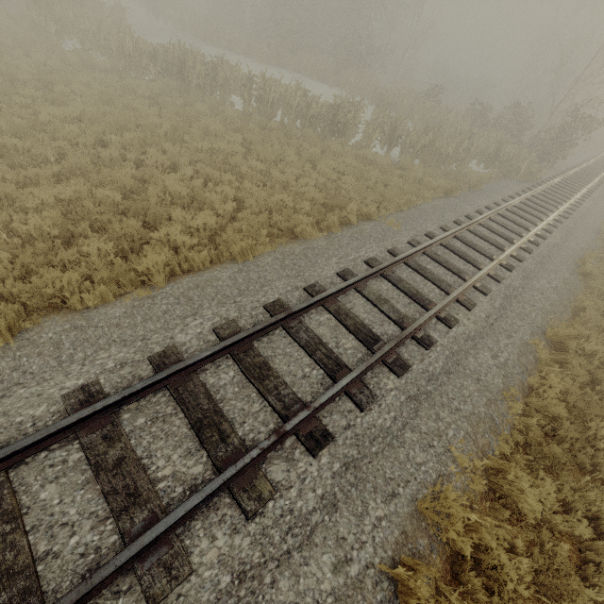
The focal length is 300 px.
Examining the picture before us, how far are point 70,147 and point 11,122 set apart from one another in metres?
2.14

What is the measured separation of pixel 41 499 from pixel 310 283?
4.98m

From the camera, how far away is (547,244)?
11133 millimetres

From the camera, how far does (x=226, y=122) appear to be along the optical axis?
13672mm

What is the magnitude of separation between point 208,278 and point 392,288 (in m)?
4.05

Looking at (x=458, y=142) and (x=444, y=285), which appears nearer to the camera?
(x=444, y=285)

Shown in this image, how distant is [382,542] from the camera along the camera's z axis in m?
3.58

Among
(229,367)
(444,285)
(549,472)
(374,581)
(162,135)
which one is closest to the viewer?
(374,581)

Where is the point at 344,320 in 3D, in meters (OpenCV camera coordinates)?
(0.82, 0.35, 5.77)

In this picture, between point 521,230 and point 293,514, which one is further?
point 521,230

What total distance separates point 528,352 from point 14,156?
1348 centimetres

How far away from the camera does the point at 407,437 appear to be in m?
4.59

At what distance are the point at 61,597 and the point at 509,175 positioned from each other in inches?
912

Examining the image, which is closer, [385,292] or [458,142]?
[385,292]

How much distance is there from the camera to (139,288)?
539 centimetres

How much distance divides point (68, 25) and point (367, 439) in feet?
90.3

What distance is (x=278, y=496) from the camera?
3.53 meters

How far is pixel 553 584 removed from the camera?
3.86m

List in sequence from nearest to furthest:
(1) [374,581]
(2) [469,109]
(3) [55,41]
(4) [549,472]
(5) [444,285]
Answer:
(1) [374,581] < (4) [549,472] < (5) [444,285] < (3) [55,41] < (2) [469,109]

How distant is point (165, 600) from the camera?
2.75 m

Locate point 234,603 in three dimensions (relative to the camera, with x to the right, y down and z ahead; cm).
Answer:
(-65, 290, 290)

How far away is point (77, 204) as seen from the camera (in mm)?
6738
